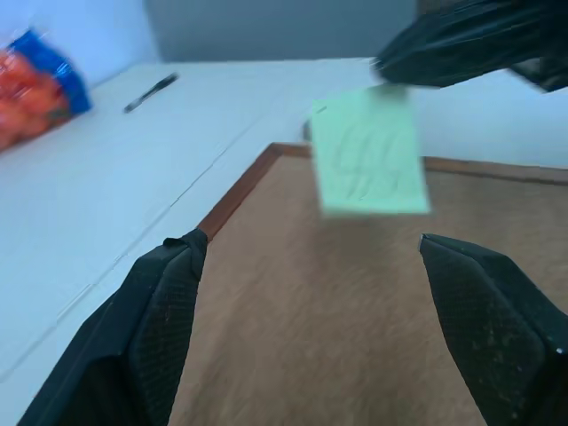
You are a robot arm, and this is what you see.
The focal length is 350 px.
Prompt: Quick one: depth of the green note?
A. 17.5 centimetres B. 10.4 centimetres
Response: A. 17.5 centimetres

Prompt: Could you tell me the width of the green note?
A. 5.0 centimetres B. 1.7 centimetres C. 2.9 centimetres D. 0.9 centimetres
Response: A. 5.0 centimetres

